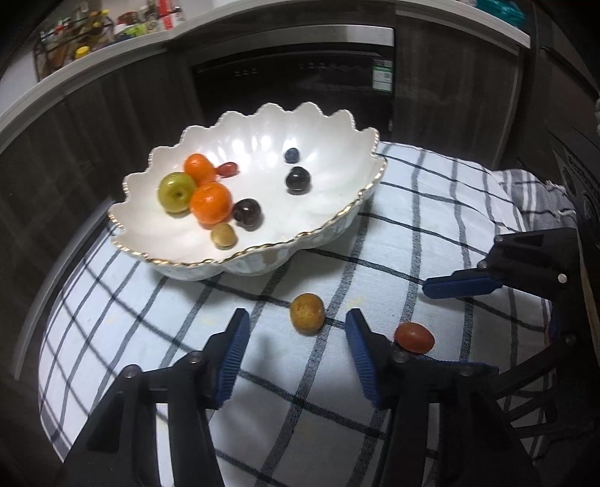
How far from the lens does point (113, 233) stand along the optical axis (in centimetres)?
24.8

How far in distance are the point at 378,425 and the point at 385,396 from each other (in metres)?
0.078

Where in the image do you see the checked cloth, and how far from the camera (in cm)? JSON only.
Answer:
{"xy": [431, 209], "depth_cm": 21.4}

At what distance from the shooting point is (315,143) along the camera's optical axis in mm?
274

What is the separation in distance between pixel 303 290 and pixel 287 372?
6.4 centimetres

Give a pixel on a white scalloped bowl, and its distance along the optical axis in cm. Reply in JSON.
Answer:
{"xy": [337, 221], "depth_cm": 13.4}

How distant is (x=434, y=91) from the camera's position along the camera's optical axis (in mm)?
371

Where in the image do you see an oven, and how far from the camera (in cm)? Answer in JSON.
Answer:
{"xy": [300, 82], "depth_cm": 47.0}

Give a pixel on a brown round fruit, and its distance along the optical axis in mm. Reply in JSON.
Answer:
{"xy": [306, 312], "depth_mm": 143}

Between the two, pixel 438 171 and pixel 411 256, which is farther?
pixel 438 171

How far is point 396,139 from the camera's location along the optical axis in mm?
513

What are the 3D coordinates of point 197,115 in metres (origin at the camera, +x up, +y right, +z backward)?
(0.471, -0.337, -0.620)

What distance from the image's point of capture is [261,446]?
107mm

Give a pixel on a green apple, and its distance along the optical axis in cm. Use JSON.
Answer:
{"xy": [176, 192], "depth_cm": 21.7}

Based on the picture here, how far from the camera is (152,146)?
522 millimetres

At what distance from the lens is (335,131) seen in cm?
24.8

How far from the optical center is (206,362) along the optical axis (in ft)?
0.238

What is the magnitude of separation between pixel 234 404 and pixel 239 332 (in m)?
0.074

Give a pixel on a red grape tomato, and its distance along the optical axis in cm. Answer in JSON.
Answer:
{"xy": [413, 337], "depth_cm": 12.8}

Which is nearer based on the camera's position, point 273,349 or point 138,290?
point 273,349

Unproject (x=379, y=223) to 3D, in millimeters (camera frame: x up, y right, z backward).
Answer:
(30, 80, -212)

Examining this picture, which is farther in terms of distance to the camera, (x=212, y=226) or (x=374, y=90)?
(x=374, y=90)

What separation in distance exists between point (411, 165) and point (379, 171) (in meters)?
0.151
